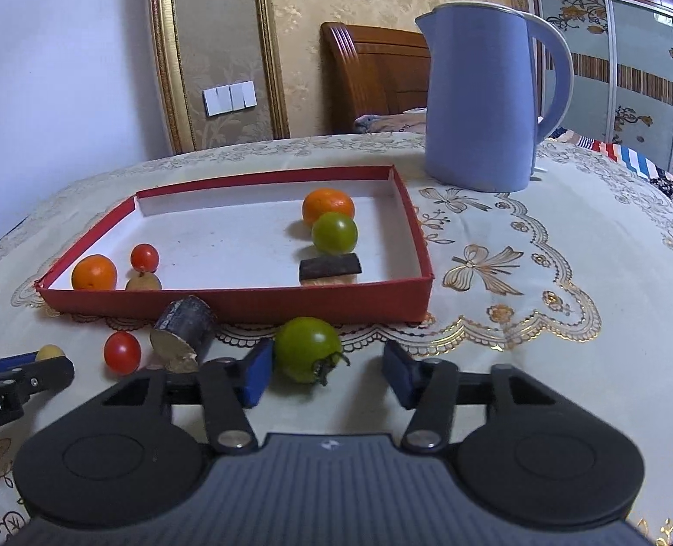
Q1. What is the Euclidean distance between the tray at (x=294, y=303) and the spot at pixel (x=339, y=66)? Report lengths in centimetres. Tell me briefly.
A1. Straight line: 117.1 centimeters.

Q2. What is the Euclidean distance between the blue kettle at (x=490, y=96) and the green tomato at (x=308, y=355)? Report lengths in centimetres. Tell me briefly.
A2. Straight line: 33.4 centimeters.

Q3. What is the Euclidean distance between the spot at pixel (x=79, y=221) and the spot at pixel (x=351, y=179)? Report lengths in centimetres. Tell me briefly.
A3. Straight line: 43.6 centimeters.

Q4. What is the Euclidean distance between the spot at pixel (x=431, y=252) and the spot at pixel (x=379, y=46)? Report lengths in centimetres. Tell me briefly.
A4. Straight line: 127.4 centimeters.

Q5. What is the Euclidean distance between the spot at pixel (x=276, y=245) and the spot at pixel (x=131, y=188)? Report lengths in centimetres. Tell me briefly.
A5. Straight line: 40.5 centimeters.

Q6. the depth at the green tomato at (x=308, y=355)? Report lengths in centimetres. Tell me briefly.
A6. That's 14.5 centimeters.

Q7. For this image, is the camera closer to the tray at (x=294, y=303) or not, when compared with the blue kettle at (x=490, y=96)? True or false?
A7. true

